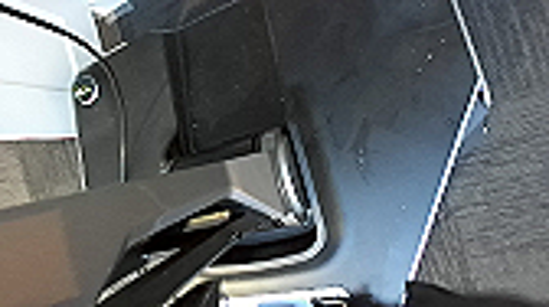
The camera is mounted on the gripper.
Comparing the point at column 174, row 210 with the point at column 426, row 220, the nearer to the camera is the point at column 174, row 210.
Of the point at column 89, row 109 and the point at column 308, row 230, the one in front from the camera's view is the point at column 308, row 230.
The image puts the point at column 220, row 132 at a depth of 49.0 cm.
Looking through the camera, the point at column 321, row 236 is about 38.9 cm away.
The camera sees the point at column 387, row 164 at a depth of 38.4 cm.
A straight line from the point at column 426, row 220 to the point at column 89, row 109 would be 59.9 cm long.
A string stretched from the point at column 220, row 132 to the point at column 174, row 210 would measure 31.7 cm.
